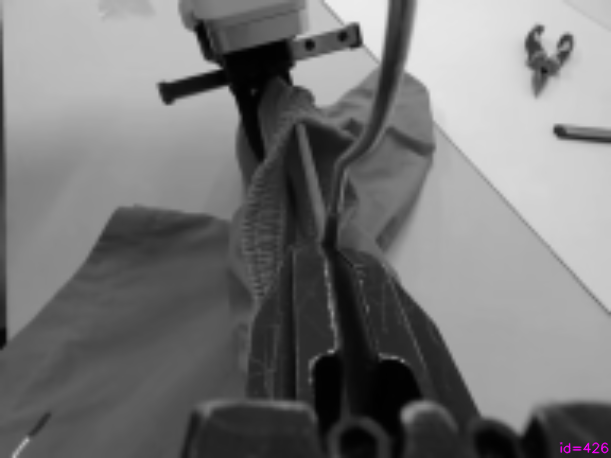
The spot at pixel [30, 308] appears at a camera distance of 0.236 m.
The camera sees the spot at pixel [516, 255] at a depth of 0.291 m.
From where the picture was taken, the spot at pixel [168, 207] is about 0.292 m away.
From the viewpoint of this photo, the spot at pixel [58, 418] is 0.196 m away.
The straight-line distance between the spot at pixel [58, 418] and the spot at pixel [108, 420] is 0.025 m.
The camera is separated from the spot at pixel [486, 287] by 0.272 m.
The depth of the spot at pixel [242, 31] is 0.179 m.
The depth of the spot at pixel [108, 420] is 0.198 m.
